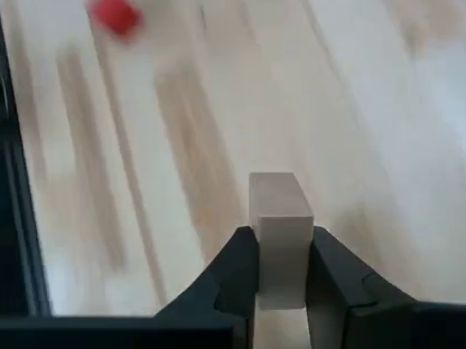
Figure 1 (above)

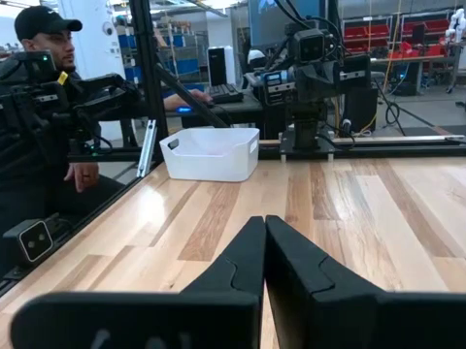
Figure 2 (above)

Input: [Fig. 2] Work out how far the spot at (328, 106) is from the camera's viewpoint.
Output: 72.2 centimetres.
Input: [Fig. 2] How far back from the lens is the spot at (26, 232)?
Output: 40.6 centimetres.
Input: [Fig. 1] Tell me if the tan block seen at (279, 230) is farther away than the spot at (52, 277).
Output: No.
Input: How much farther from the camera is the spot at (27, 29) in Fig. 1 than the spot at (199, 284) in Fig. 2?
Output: 30.1 centimetres.
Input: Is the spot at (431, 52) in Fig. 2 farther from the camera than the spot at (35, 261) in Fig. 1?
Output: Yes.
